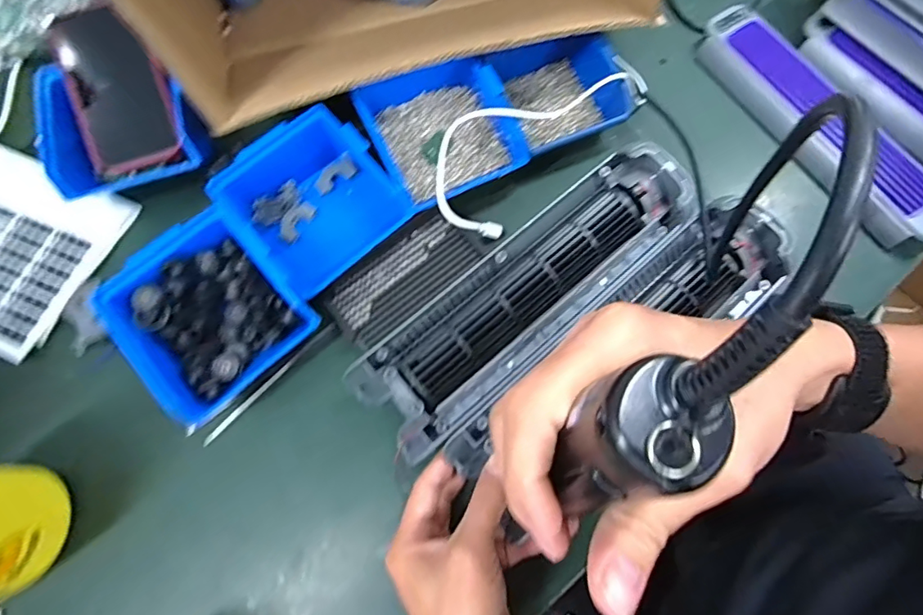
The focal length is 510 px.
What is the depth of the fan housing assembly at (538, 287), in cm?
42.1
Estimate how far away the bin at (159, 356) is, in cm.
41.8
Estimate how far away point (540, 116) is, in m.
0.44
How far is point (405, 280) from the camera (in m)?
0.45
